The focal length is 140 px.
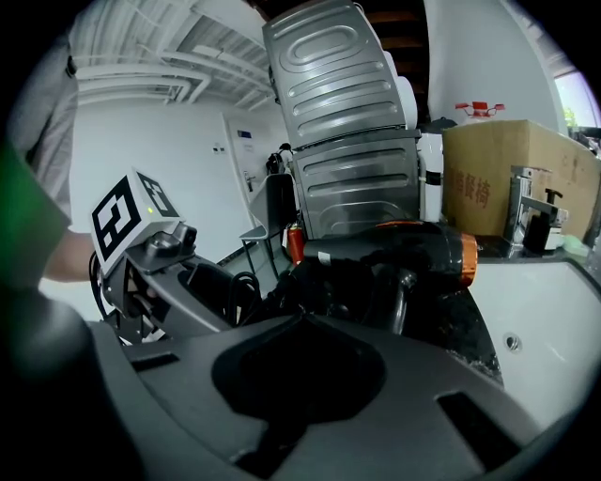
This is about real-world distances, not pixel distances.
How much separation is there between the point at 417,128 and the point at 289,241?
3.146ft

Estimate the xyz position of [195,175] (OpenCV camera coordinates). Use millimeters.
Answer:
(-1277, -787, 1336)

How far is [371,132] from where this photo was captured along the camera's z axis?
0.41 metres

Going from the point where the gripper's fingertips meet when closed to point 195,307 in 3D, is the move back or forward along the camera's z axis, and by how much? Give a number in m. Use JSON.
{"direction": "back", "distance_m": 0.026}

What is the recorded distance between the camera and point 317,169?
21.77 inches

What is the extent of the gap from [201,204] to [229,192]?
44.0 centimetres

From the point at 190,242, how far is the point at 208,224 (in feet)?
5.83

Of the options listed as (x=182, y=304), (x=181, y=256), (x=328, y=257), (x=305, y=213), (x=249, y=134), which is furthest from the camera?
(x=249, y=134)

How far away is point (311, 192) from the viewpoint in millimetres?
612

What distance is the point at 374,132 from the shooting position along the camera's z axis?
1.320 feet

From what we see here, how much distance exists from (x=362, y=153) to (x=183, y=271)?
59.2 centimetres

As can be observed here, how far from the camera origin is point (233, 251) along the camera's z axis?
187.3 cm

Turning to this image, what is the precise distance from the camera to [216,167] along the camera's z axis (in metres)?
1.55

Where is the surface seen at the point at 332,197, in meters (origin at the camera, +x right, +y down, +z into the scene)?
(0.120, -0.188, 0.578)

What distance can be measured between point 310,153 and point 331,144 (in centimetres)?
9.8

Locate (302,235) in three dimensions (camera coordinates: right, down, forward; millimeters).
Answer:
(-12, -50, 1038)

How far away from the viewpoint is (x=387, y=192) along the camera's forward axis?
1.557 ft

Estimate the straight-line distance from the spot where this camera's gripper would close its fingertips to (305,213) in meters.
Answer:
0.60

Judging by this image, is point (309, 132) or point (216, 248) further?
point (216, 248)

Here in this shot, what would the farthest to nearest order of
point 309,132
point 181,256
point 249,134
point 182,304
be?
point 249,134 → point 309,132 → point 181,256 → point 182,304

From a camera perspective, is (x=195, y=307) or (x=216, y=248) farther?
(x=216, y=248)

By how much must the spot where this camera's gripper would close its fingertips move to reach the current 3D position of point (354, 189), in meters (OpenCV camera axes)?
(0.204, -0.262, 0.418)

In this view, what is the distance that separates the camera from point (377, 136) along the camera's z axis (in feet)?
1.33

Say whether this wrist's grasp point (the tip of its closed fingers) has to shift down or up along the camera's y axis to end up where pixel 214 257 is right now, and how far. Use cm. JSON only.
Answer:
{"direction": "down", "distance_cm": 14.7}

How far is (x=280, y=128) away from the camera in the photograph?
2.48 meters

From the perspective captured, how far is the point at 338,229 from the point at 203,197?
5.472 ft

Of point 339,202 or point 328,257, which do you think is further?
point 339,202
